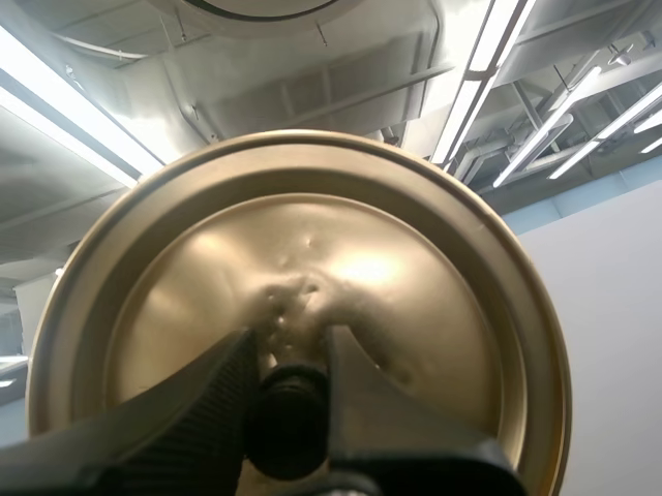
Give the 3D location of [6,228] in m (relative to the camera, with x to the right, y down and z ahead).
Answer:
(-1.973, -0.106, 2.369)

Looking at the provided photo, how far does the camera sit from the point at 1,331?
450.0 cm

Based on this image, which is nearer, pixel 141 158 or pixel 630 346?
pixel 630 346

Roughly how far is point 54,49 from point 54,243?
57.72 inches

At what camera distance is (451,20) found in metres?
2.072

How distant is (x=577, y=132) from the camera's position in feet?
17.042

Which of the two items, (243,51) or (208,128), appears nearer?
(243,51)

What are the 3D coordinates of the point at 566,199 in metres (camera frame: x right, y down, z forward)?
(3.371, -0.693, 5.908)

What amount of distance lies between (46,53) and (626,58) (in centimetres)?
376.7

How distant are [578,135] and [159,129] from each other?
527.6cm

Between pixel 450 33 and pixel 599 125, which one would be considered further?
pixel 599 125

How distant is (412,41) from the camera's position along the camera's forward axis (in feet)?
6.865

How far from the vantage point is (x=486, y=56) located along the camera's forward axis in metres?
2.143

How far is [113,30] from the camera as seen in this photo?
6.584 ft

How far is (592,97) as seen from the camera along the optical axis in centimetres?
484.4

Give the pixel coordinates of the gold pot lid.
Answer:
(415, 269)

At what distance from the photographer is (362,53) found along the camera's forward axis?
204.9 centimetres

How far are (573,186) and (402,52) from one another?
4911mm
